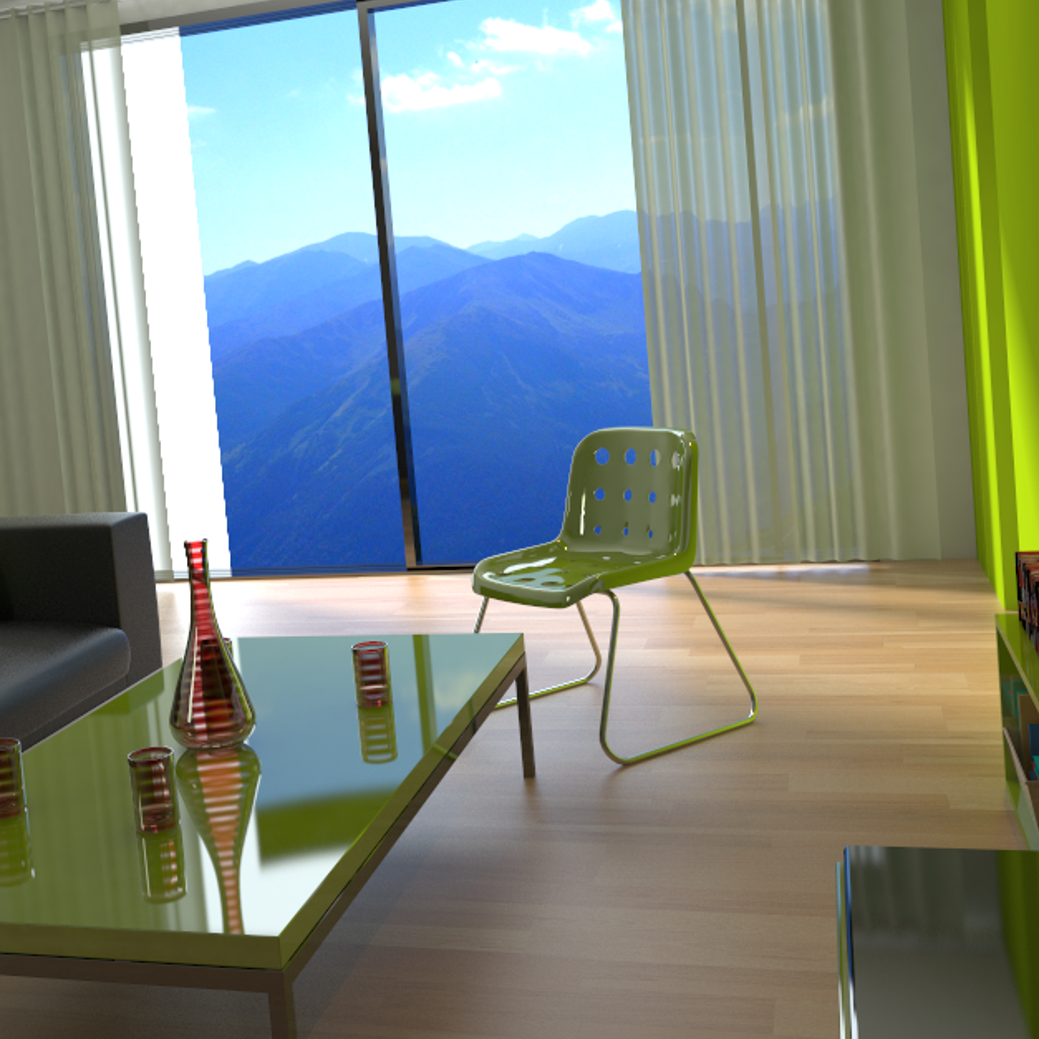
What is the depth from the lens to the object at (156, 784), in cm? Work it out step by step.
Edge pixels: (149, 747), (159, 832)
Physical span parallel to the image plane ≈ 14.1 cm
Span in pixels = √((159 − 149)² + (832 − 747)²) = 86 px
Focal length ≈ 1470 px
Distance from the camera = focal length × physical span / span in pixels = 1470 × 14.1 / 86 = 241.0 cm
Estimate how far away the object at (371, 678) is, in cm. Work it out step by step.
Edge pixels: (369, 640), (375, 708)
Physical span parallel to the image plane ≈ 14.0 cm
Span in pixels = √((375 − 369)² + (708 − 640)²) = 68 px
Distance from the camera = focal length × physical span / span in pixels = 1470 × 14.0 / 68 = 302.6 cm
